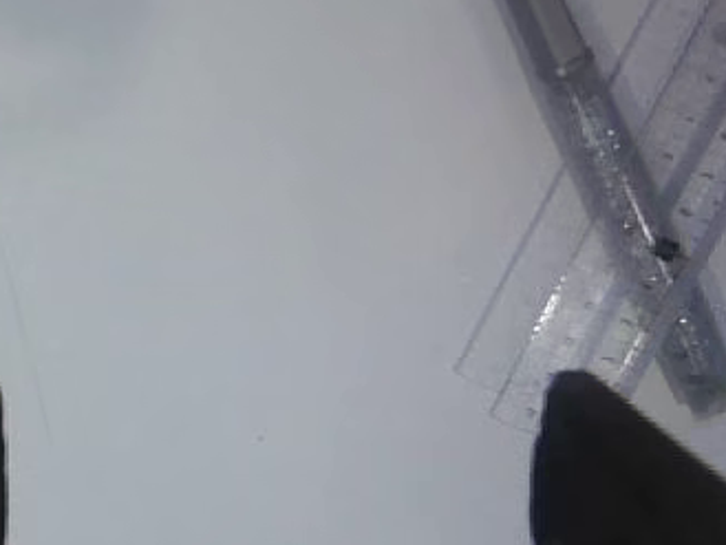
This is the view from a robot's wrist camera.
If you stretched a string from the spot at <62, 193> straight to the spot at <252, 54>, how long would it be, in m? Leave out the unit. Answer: 0.057
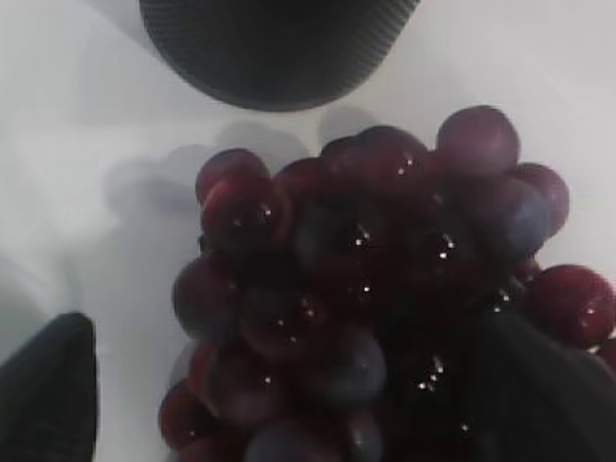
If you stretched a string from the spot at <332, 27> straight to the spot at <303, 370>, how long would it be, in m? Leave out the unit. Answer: 0.076
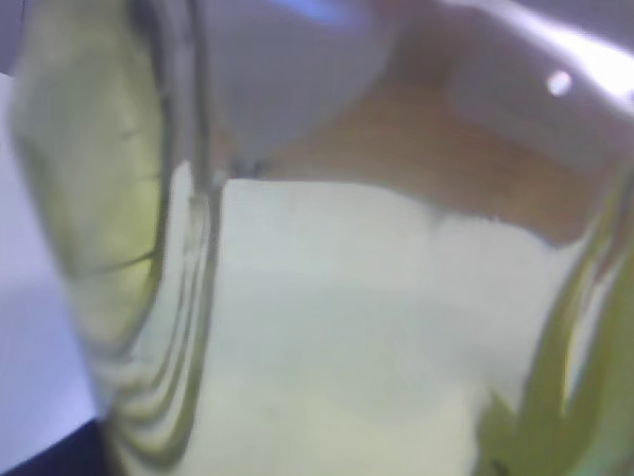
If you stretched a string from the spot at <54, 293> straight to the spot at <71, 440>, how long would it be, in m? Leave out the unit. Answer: 0.402
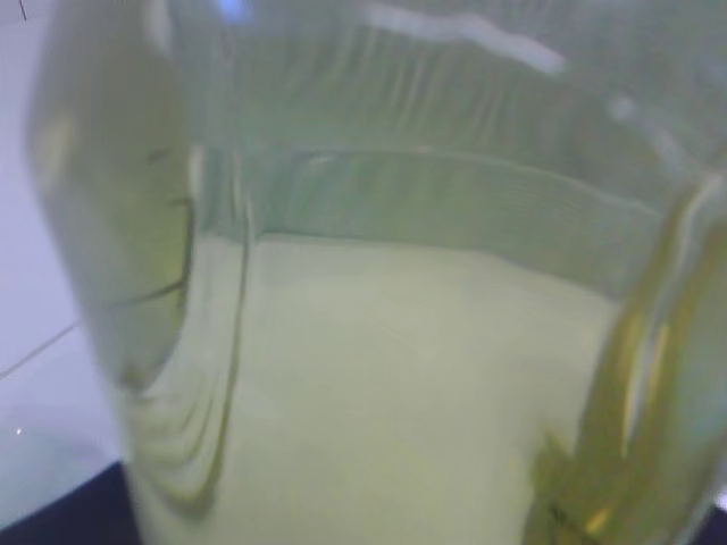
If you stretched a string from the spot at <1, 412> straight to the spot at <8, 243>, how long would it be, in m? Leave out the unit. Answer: 0.190
